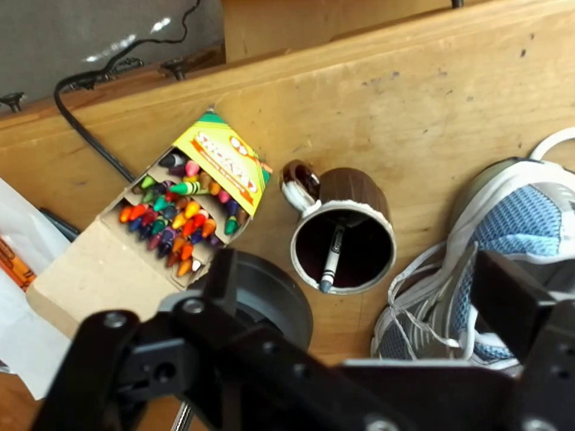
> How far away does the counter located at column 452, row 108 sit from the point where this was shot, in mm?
It's 338 mm away.
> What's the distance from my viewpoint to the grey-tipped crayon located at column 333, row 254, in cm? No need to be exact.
It's about 32 cm away.
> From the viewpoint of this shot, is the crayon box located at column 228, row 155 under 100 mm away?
No
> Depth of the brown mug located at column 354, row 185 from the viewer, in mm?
The camera is 321 mm from the brown mug located at column 354, row 185.
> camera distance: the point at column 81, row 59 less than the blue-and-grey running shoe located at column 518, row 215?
No
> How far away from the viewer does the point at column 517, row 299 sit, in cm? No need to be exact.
The camera is 13 cm from the point at column 517, row 299.
